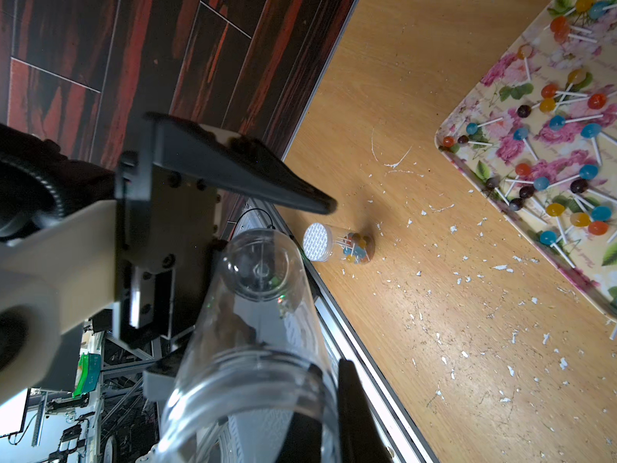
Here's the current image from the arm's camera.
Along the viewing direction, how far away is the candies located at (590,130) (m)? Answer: 0.251 m from the camera.
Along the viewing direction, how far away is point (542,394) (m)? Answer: 0.263 m from the camera.
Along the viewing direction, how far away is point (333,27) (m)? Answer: 0.650 m from the camera.
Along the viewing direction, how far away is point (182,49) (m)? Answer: 0.543 m from the camera.
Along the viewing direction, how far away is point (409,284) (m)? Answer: 0.391 m from the camera.
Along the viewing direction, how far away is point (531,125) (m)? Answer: 0.295 m from the camera.
